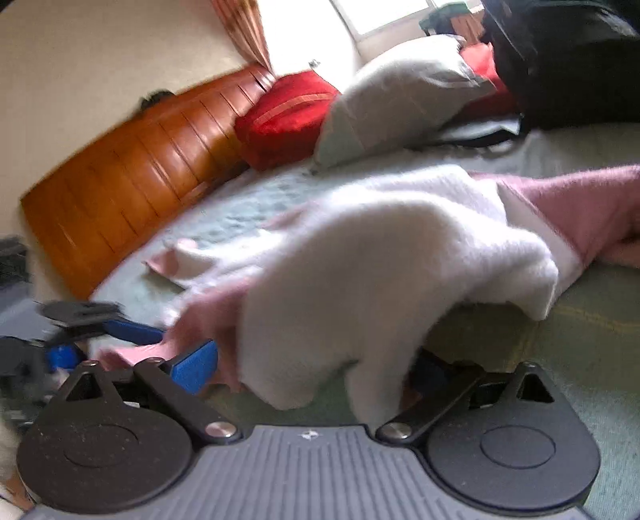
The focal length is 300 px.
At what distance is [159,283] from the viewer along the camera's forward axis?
520 mm

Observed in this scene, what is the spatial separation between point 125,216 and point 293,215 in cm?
105.2

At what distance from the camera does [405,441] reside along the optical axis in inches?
2.09

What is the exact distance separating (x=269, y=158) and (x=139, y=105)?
0.791 metres

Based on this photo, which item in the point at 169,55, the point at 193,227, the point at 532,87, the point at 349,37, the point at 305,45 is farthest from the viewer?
the point at 349,37

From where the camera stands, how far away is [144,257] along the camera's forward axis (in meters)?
0.848

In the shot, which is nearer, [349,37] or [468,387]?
[468,387]

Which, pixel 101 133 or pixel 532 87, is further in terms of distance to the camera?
pixel 101 133

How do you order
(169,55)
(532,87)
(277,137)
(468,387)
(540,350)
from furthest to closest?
(169,55) → (277,137) → (532,87) → (540,350) → (468,387)

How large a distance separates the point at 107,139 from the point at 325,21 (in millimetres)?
1987

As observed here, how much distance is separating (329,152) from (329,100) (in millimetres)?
517

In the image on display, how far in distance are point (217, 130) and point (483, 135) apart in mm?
1305

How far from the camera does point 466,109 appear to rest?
0.445 meters

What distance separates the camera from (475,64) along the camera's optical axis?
510mm

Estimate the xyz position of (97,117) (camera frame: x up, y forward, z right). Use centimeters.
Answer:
(72.9, 96.5, -98.9)

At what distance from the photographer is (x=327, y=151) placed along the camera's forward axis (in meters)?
0.646

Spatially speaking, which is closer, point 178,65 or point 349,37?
point 178,65

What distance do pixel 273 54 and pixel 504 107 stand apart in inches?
66.71

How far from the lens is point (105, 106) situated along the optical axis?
98.2 centimetres

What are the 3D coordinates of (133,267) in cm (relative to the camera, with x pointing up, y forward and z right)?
(2.7, 82.7, -56.5)

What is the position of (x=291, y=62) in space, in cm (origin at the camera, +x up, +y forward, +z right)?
(144.8, 164.5, -13.2)

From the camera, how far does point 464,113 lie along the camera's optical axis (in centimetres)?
45.6

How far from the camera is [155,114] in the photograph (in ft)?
3.678
